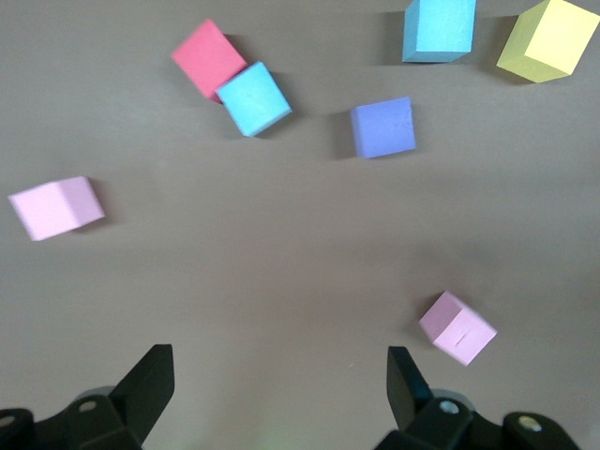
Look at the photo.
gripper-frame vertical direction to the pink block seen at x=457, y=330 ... down
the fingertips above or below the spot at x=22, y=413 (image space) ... above
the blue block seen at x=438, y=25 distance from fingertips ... 40 cm
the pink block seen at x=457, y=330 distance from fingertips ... 39 cm
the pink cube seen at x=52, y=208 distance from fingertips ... 41 cm
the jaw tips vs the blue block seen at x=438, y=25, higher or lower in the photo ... lower
